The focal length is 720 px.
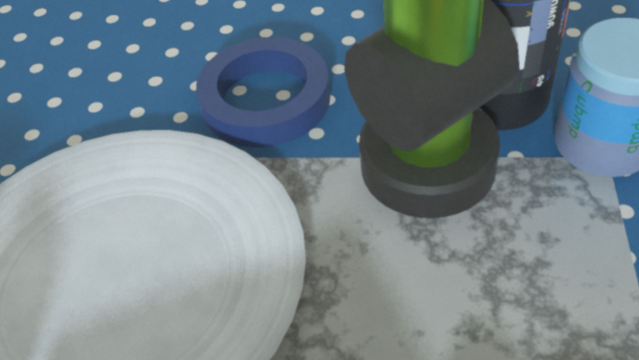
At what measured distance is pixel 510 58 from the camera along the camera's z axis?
45.8 centimetres

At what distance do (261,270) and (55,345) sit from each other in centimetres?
14.2

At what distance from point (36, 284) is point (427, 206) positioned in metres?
0.280

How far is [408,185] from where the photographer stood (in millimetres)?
499

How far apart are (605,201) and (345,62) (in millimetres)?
216

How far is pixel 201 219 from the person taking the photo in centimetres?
53.6

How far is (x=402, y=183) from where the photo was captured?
501 mm

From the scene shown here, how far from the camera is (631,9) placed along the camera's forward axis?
0.654m

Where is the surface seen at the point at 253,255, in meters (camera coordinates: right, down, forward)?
(-0.046, 0.053, 0.503)

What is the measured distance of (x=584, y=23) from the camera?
647mm

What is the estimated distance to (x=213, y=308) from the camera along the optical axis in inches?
19.12

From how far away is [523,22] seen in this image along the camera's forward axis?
19.28 inches

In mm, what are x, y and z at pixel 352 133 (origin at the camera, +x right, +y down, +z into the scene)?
(27, -38, 585)

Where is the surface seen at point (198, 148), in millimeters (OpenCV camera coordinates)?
(-95, -25, 568)

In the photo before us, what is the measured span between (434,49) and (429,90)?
0.080 feet

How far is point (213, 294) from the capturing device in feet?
1.618
